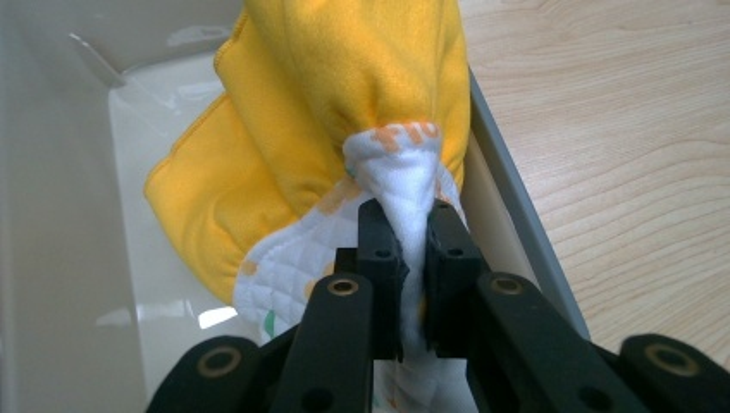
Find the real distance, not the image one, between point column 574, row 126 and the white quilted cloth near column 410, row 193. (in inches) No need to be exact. Just about 8 in.
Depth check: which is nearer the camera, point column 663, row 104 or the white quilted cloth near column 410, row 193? That's the white quilted cloth near column 410, row 193.
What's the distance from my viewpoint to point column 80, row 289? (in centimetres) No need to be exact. Its depth is about 17 cm.
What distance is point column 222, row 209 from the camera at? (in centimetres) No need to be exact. The camera is 18 cm from point column 222, row 209.
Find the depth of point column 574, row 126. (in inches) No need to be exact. I'd estimate 10 in.
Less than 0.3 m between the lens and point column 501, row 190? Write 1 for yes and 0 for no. 1
